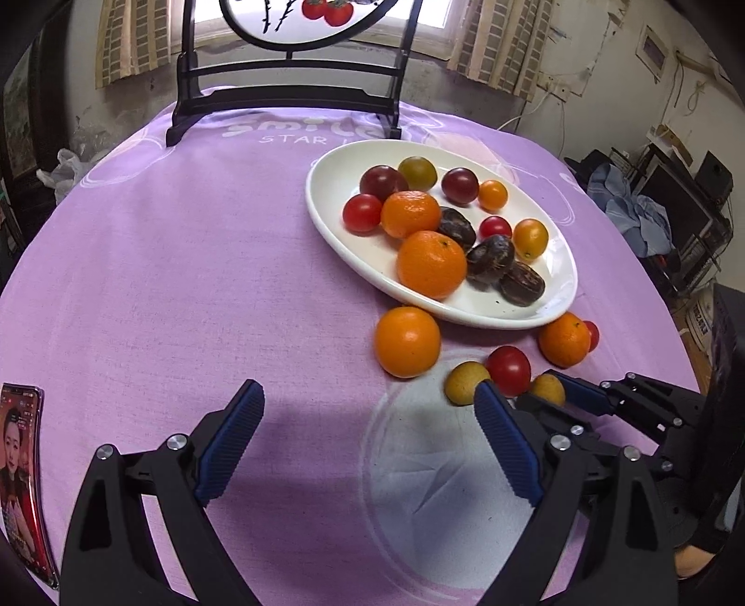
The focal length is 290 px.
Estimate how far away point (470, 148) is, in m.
0.389
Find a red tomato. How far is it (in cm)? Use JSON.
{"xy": [508, 367], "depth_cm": 15.4}
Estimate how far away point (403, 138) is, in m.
0.383
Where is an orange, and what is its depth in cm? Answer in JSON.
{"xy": [430, 264], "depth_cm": 16.6}
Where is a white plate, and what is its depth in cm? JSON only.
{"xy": [332, 182], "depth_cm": 23.7}
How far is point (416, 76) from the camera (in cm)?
78.3
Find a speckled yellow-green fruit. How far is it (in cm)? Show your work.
Pixel: (466, 375)
Edges: (451, 402), (478, 362)
Span in the image = sqrt((478 - 451)**2 + (402 - 362)**2) = 48 px
Physical span ~ 2.7 cm
Distance from the camera = focal length * physical span / span in the image = 290 * 2.7 / 48 = 16.3 cm
